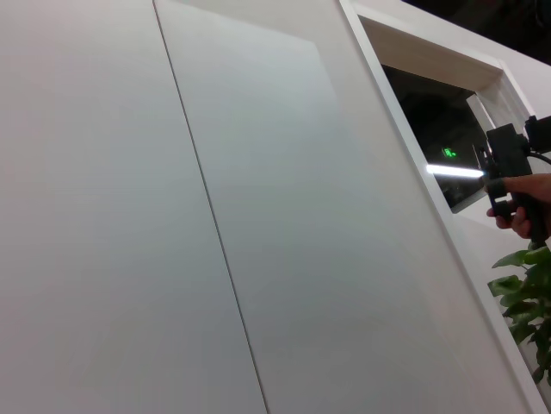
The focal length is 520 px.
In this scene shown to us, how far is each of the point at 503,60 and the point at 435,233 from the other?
1324mm

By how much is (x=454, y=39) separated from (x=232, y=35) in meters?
1.192

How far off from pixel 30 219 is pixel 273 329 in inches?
14.75

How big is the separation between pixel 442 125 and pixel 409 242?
202.15 inches

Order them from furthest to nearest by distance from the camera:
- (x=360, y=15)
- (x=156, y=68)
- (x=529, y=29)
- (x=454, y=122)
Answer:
(x=454, y=122) > (x=529, y=29) > (x=360, y=15) > (x=156, y=68)

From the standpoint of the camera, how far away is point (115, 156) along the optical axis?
0.750 m

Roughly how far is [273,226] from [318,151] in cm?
24.3

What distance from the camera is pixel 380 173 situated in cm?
117.2

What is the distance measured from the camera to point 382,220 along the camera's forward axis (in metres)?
1.103

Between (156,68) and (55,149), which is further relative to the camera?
(156,68)

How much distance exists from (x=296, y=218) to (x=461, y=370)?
0.467m

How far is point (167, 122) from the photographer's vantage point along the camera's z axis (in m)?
0.837

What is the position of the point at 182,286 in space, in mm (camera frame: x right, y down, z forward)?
(-139, 110, 730)

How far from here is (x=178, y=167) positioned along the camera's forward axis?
2.666ft

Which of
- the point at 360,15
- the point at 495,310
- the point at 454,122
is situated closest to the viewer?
the point at 495,310

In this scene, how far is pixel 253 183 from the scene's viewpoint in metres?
0.904

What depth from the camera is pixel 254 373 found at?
2.446ft

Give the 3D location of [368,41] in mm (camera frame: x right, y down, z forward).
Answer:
(234, -448, 1412)

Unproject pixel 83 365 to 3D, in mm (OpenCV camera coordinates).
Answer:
(-227, 181, 607)

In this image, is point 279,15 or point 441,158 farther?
point 441,158

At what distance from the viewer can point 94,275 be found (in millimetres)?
657

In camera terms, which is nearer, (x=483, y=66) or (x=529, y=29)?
(x=483, y=66)

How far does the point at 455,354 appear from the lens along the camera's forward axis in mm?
1065
